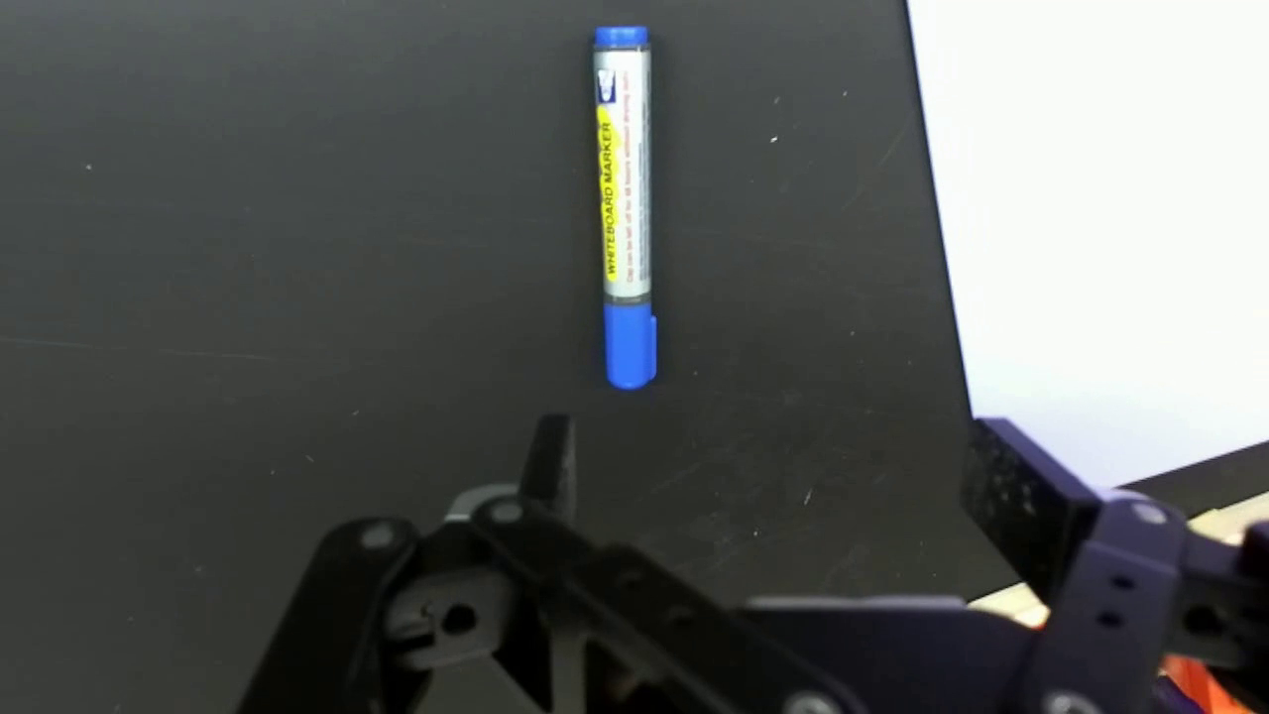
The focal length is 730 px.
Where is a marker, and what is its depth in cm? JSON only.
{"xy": [629, 199], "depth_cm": 25.5}
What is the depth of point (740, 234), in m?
0.28
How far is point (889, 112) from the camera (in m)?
0.26
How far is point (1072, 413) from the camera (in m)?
0.32
